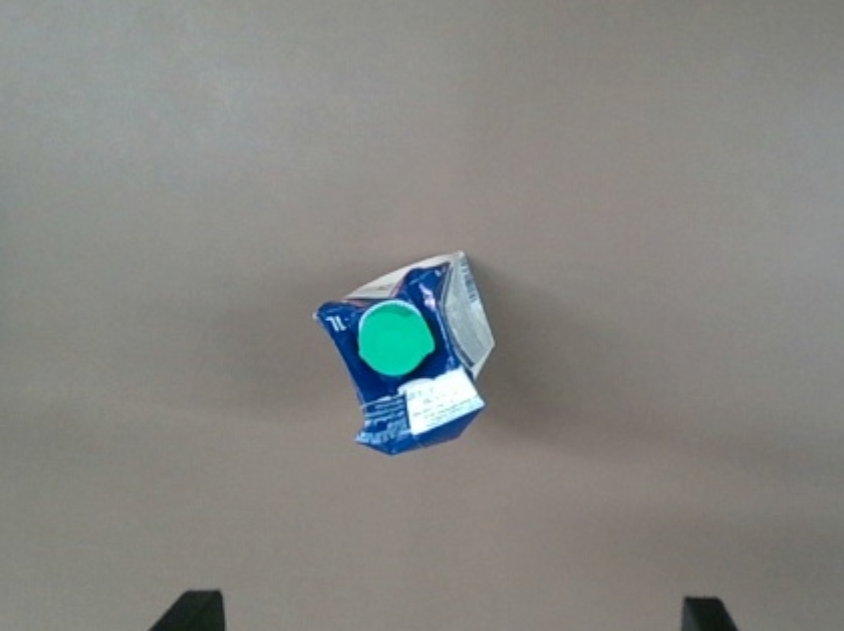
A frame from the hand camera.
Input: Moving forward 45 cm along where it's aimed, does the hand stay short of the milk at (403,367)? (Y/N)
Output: N
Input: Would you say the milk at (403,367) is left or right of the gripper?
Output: left
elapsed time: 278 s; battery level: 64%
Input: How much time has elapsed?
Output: The elapsed time is 278 s.
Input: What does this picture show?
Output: A blue and white carton with a green cap is seen from above on a plain greyish-brown surface, with two dark gripper tips at the bottom edge.
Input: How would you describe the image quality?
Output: The image is slightly soft and grainy, with muted lighting and faint shadows.
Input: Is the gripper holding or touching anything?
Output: No, the gripper isn't holding or touching anything.
